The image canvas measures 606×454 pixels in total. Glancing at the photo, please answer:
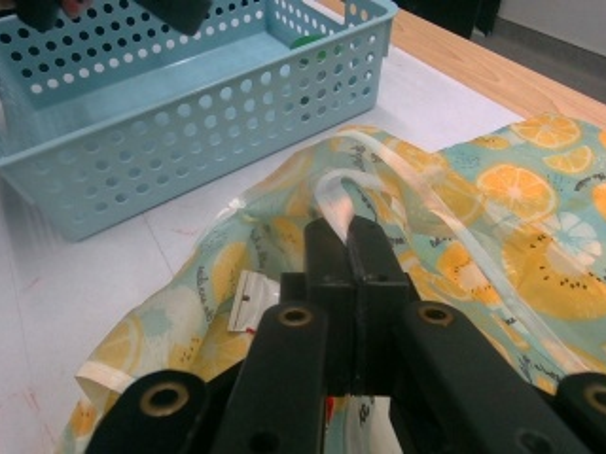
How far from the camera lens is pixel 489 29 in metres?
1.765

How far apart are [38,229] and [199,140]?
0.450ft

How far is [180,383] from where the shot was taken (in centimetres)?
6.0

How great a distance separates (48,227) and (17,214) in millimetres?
34

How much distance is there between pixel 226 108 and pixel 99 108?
184mm

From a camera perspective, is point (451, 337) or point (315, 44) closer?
point (451, 337)

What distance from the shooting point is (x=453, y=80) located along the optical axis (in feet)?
1.254

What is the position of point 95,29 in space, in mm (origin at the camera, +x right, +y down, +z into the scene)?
(-193, -184, 379)

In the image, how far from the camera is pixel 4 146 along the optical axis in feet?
0.812

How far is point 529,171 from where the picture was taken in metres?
0.287

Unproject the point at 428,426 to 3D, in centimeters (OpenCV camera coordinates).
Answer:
(2.0, 3.1, 6.4)

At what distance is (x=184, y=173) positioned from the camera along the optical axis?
0.292 meters

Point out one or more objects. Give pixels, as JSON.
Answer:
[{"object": "orange-slice-print teal tote bag", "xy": [553, 227]}]

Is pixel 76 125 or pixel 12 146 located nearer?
pixel 12 146

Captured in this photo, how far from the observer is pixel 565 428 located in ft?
0.160

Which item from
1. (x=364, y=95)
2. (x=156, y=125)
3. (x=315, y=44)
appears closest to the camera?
(x=156, y=125)

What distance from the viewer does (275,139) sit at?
1.043ft

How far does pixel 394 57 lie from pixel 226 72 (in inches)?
6.73
